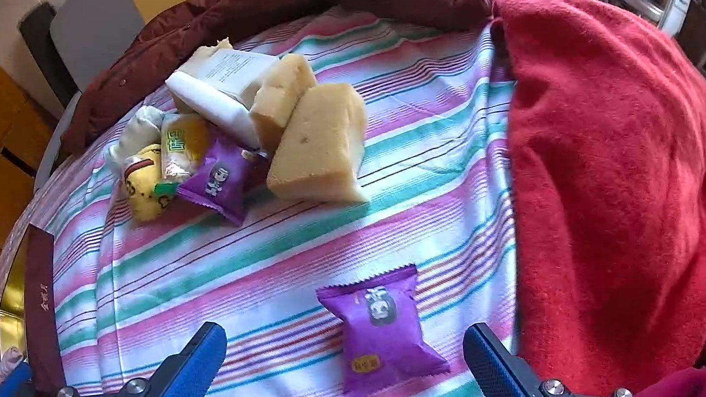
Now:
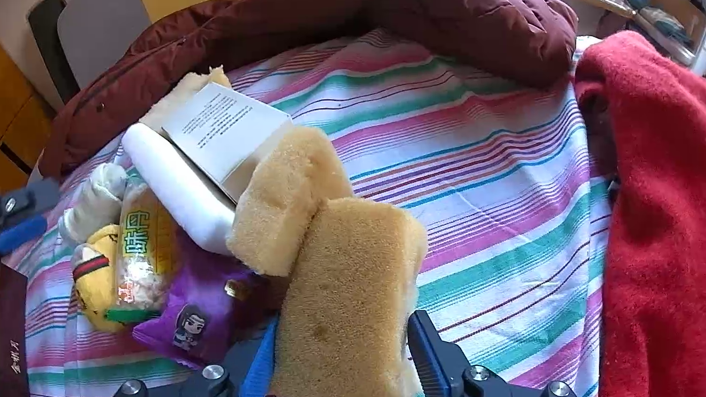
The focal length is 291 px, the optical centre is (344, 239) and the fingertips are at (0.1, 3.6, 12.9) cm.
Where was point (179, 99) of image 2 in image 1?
[199, 61]
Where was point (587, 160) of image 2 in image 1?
[489, 66]
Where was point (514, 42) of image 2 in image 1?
out of view
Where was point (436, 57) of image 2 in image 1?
[381, 20]
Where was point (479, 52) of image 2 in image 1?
[408, 11]
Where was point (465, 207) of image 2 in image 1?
[396, 103]
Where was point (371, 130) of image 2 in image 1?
[333, 69]
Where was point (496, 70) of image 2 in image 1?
[425, 23]
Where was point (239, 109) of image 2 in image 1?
[244, 59]
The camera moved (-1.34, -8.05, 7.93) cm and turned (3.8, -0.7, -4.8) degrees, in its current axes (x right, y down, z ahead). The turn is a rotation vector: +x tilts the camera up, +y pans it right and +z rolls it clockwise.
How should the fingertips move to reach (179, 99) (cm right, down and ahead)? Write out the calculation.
Same point in image 1: (199, 61)
Lens distortion: too large to triangulate
Depth: about 18.7 cm
Right of the camera: about -13.3 cm
Down from the camera: about -11.3 cm
From the fingertips = (right, down, depth) - fingertips = (-13.3, -11.3, 18.7) - (0.1, 3.6, 12.9) = (-13.4, -14.9, 5.8) cm
Between the fingers? no
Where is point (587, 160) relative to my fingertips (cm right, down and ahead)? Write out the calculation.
Same point in image 1: (489, 66)
Lens distortion: too large to triangulate
Depth: about 13.6 cm
Right of the camera: about 16.1 cm
Down from the camera: about -5.2 cm
From the fingertips = (right, down, depth) - fingertips = (16.1, -5.2, 13.6) - (0.1, 3.6, 12.9) = (16.0, -8.8, 0.7) cm
Between the fingers? no
